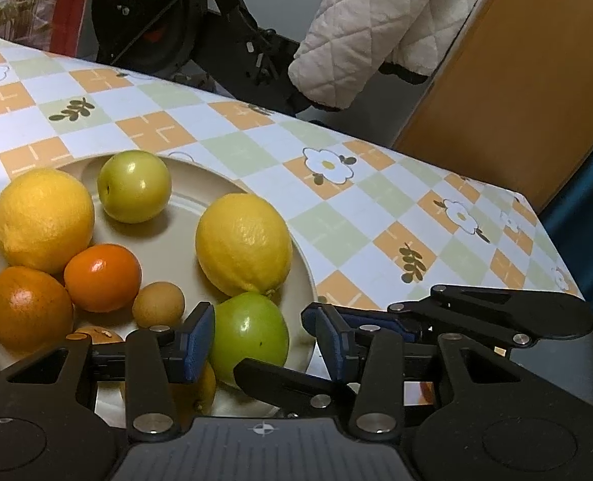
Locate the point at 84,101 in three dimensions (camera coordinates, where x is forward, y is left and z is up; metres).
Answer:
(0.294, 0.194, 0.128)

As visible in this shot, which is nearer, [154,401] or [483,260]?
[154,401]

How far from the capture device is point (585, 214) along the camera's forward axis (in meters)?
0.546

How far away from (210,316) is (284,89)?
0.942m

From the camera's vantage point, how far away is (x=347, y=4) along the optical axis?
0.632 m

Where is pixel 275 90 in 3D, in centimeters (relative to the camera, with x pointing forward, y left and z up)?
(98.4, 5.3, 41.0)

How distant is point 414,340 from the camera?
15.9 centimetres

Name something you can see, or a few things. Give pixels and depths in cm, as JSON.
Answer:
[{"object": "beige plate", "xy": [182, 243], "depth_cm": 23.4}, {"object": "green apple", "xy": [250, 338], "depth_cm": 16.3}]

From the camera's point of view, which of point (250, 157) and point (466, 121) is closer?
point (250, 157)

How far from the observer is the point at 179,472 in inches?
1.85

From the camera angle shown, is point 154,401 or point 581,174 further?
point 581,174

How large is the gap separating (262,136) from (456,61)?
39.4cm

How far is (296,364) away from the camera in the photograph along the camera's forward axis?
7.50 inches

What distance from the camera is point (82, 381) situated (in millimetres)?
71

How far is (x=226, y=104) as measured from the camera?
15.13 inches

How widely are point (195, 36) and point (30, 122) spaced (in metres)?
0.880

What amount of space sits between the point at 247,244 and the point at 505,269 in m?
0.336

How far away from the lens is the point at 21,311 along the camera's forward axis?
0.425ft
